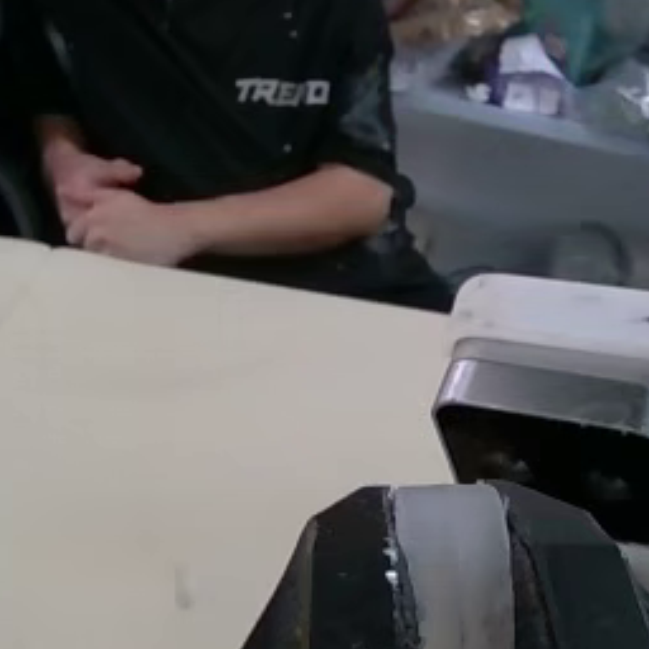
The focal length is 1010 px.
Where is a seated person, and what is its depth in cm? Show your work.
Position in the image: (199, 72)
Opposite edges: (18, 133), (392, 44)
Apparent span = sqrt((392 - 18)^2 + (133 - 44)^2) = 384 px
Physical span: about 40.6 cm
Distance = focal length * physical span / apparent span = 1010 * 40.6 / 384 = 106.8 cm
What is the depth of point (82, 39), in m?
0.980
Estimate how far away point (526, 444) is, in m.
0.165
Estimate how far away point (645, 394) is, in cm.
15.4
